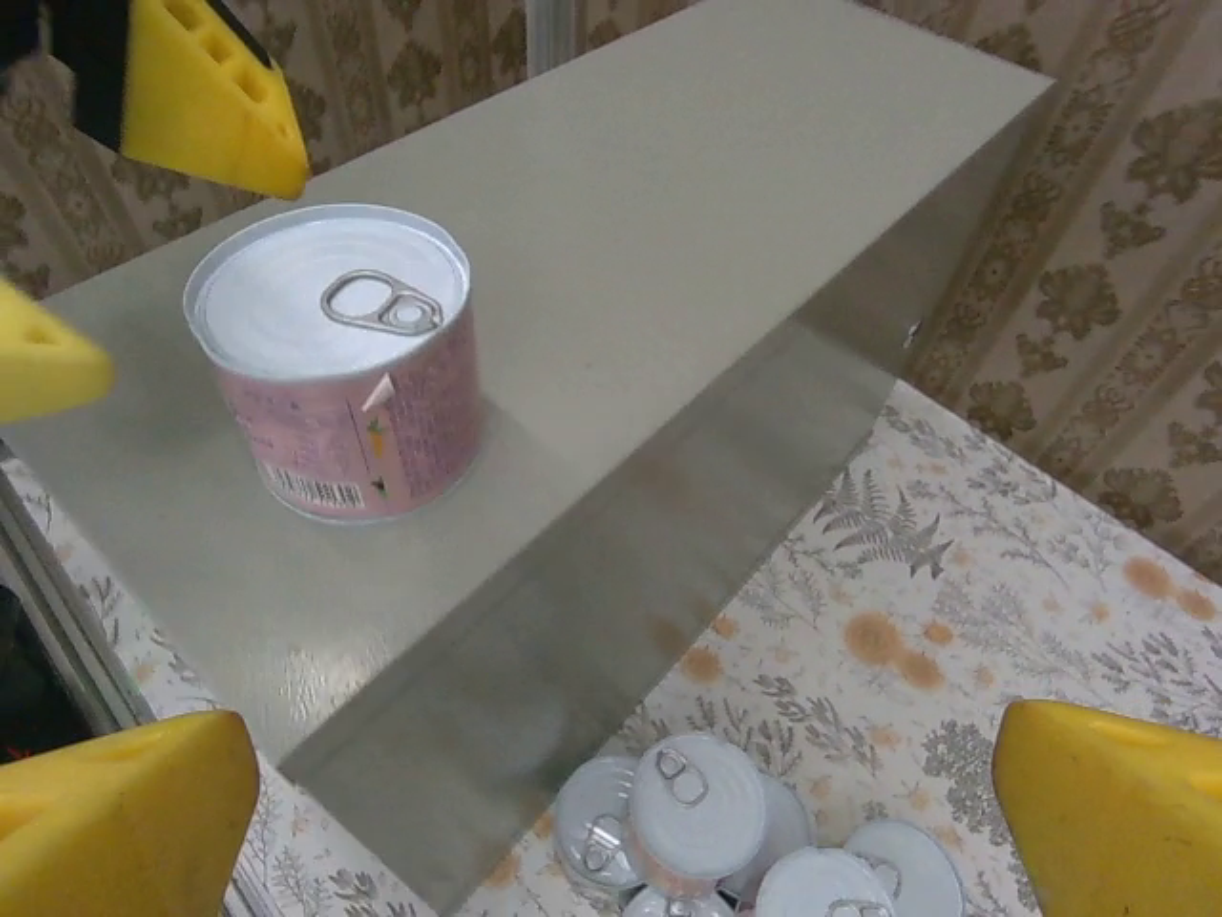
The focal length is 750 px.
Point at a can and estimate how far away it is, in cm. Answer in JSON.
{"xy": [329, 314], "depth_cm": 19.4}
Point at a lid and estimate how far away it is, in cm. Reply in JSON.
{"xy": [697, 810], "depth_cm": 39.4}
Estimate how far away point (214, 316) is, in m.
0.192
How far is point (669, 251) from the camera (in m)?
0.320
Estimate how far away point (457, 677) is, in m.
0.245
